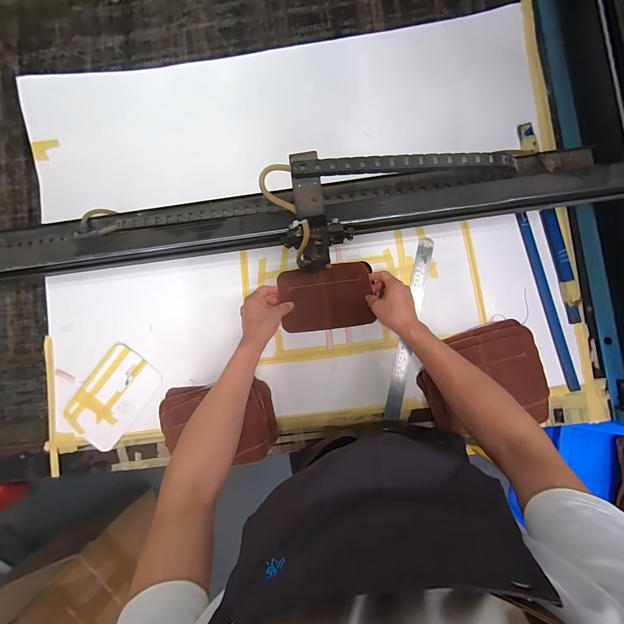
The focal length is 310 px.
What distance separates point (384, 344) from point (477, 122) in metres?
0.489

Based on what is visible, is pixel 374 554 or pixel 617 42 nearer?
pixel 374 554

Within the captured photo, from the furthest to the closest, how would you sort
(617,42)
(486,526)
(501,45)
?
1. (501,45)
2. (617,42)
3. (486,526)

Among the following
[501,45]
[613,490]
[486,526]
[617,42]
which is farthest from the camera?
[613,490]

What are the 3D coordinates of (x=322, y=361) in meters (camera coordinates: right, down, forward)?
(0.025, 0.099, 0.628)

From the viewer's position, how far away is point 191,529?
349 millimetres

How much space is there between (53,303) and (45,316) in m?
0.031

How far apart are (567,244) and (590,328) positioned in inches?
6.56

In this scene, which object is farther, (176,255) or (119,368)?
(119,368)

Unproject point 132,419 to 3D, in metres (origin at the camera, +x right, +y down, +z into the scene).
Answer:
(-0.365, 0.218, 0.659)

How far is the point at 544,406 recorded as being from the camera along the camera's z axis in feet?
1.872

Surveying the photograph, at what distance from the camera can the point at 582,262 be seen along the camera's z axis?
55.7cm

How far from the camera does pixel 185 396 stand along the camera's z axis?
63.7 cm

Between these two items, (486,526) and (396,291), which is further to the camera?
(396,291)

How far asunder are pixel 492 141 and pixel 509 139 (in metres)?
0.031

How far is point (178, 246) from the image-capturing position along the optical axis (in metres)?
0.505

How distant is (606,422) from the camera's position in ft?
1.828

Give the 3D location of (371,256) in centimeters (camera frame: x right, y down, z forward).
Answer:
(12.6, -11.6, 62.2)

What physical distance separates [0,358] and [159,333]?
34.1cm

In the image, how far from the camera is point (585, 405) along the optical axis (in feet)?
1.836

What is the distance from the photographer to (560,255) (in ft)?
1.826

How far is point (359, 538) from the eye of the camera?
0.290m

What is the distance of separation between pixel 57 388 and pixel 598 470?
128.1 centimetres
